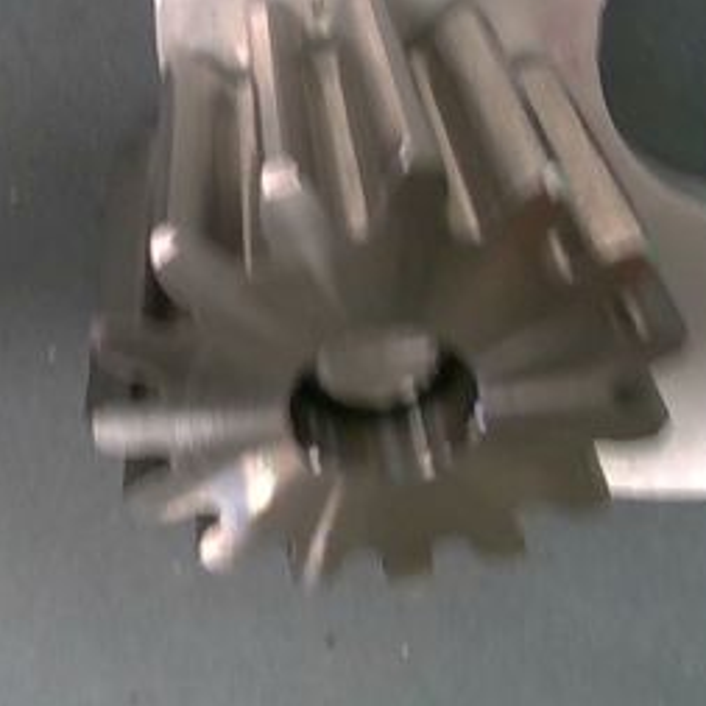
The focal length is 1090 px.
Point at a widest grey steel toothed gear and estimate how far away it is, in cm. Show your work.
Location: (389, 308)
Endpoints: (125, 251), (679, 339)
Size in the image = √((679 - 125)² + (339 - 251)²) = 561 px
Real size ≈ 4.6 cm
Distance = focal length · real size / size in the image = 1090 · 4.6 / 561 = 8.9 cm
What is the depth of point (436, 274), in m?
0.083
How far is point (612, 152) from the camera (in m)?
0.113
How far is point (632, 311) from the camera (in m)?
0.087
